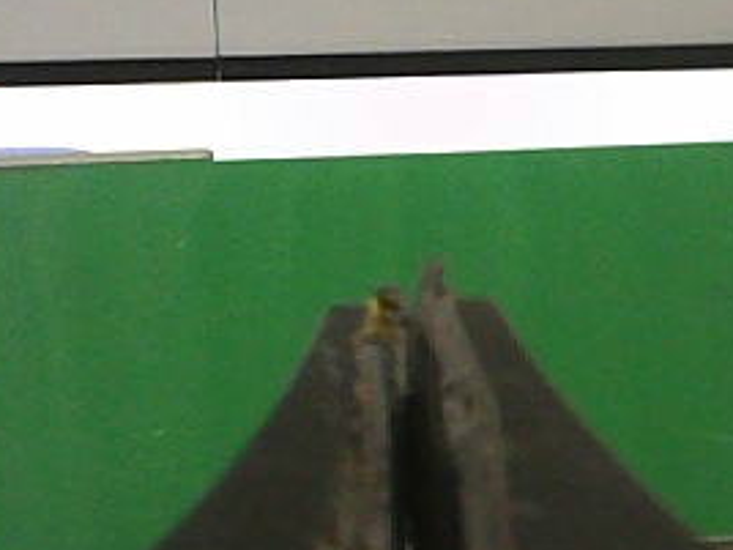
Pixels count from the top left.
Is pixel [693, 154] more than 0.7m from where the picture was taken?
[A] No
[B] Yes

A

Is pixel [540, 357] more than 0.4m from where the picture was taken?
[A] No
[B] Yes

A

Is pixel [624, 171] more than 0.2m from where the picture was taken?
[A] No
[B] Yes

B

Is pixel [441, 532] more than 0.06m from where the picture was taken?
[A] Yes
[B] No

A

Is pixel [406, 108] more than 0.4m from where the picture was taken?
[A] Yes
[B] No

A

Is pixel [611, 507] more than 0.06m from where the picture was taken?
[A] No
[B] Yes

B

